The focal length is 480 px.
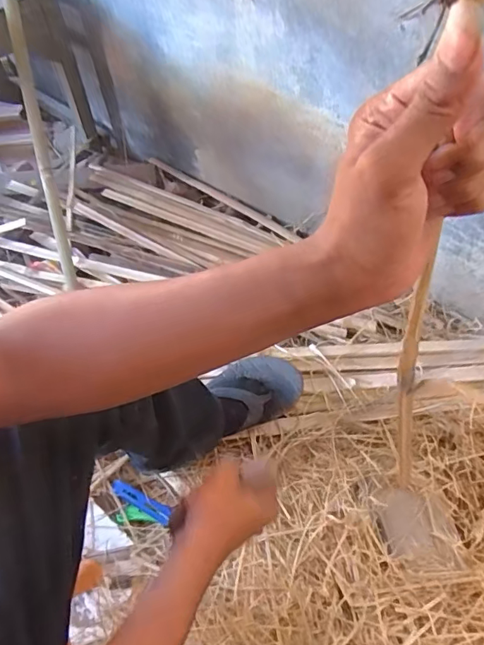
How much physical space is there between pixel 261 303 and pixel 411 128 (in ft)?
0.370

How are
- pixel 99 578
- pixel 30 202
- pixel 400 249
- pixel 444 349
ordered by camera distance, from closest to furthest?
pixel 400 249, pixel 99 578, pixel 444 349, pixel 30 202

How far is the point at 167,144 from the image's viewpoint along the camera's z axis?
1126mm

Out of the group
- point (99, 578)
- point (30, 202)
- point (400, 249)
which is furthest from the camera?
point (30, 202)

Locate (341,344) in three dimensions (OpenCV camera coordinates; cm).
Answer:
(18.2, 4.0, 87.9)

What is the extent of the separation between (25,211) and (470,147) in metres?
1.036

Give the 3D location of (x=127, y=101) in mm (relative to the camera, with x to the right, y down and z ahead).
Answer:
(-264, -508, 1106)

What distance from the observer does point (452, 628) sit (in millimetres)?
595

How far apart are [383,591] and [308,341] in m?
0.421

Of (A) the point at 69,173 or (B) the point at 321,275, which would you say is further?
(A) the point at 69,173

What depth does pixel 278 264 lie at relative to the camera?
9.93 inches

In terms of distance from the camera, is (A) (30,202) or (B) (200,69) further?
(A) (30,202)

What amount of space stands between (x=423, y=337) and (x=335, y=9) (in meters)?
0.541

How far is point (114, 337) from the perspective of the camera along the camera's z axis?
0.295m

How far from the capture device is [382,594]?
659mm

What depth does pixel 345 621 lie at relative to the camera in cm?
64.9

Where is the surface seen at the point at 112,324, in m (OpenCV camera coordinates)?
(-0.080, 0.001, 0.295)

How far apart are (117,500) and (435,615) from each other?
502mm

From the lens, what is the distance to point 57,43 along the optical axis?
1.051m

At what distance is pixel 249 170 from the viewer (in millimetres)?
1023

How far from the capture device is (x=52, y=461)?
16.40 inches

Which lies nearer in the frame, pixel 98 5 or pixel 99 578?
pixel 99 578

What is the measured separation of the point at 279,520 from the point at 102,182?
0.836 meters
